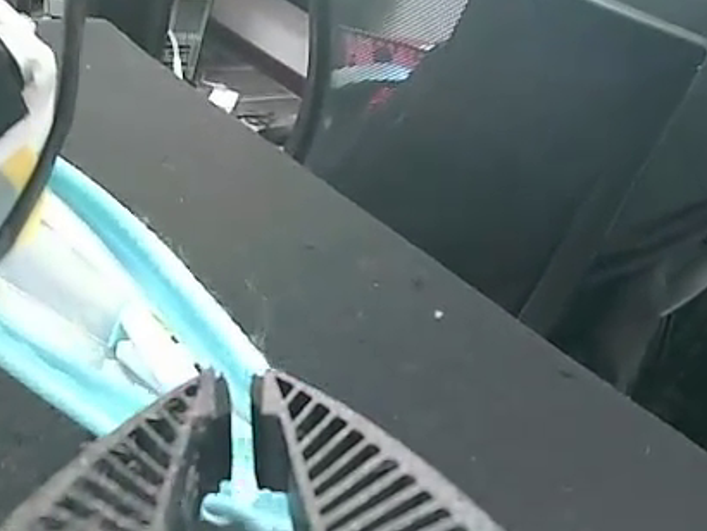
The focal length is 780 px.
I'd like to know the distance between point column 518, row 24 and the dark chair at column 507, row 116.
Just about 0.077m.
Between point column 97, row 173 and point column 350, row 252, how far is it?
That's roughly 0.170m.
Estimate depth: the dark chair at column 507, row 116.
Approximately 0.692m.
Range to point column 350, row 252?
The camera is 0.510m from point column 350, row 252.
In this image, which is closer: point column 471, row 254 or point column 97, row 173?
The closer one is point column 97, row 173.
